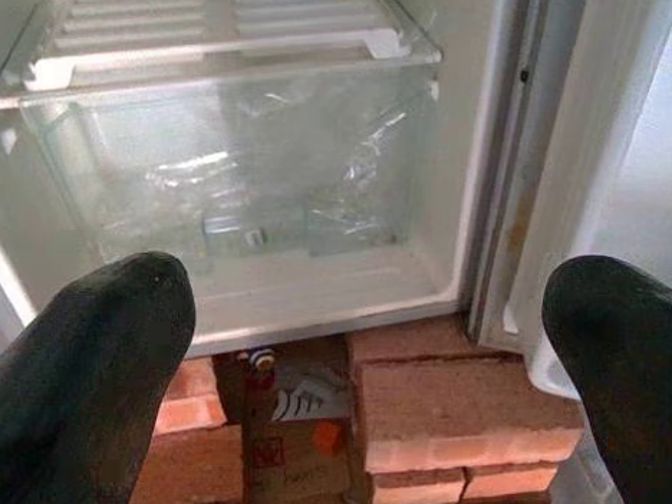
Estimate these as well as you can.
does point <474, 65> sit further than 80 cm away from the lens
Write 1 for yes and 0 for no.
0
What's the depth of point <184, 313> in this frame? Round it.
10 cm
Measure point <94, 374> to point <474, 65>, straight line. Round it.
43 cm
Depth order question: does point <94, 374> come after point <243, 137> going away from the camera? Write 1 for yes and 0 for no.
0
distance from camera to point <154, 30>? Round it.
49 cm
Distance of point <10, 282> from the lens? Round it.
46 cm
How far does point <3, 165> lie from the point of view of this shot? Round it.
46 cm
